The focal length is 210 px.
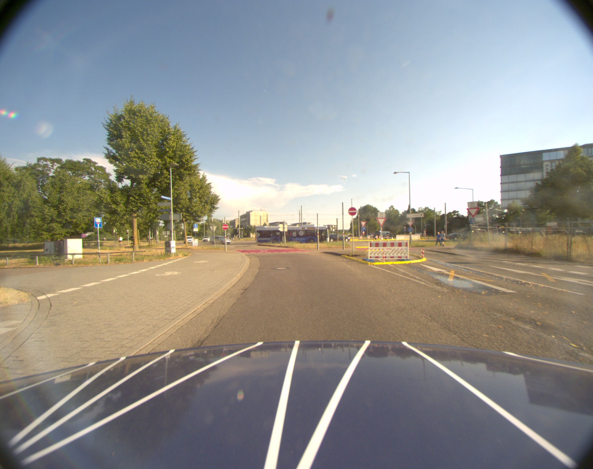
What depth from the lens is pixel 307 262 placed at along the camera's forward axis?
42.4 feet

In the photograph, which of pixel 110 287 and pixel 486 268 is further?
pixel 486 268

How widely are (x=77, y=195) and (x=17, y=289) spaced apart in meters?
27.1

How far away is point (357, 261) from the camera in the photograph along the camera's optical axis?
40.9 feet

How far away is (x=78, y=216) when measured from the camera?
24.9 m

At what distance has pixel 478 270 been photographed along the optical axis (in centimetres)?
917

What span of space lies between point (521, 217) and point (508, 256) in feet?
241

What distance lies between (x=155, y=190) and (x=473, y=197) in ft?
162

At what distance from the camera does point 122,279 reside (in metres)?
8.19

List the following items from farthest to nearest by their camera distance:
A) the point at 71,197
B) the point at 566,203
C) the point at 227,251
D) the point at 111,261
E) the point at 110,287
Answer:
the point at 566,203 > the point at 71,197 > the point at 227,251 > the point at 111,261 > the point at 110,287

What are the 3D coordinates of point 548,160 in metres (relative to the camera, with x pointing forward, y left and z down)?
(69.88, -84.02, -25.42)

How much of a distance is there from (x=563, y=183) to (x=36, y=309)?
54246 millimetres

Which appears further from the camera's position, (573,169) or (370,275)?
(573,169)

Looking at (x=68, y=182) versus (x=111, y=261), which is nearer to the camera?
(x=111, y=261)

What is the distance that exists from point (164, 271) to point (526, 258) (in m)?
19.6

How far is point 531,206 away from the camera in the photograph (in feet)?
115

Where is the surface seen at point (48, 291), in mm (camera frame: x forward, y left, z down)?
(6534, 7810, 1715)

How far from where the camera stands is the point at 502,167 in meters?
74.3

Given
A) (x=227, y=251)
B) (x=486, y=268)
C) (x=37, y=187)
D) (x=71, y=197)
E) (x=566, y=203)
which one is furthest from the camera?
(x=566, y=203)

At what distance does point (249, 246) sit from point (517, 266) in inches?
1026

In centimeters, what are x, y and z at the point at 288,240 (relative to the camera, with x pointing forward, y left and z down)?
(3065, 141, 60)

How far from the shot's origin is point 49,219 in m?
23.1

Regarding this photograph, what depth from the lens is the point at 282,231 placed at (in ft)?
96.6
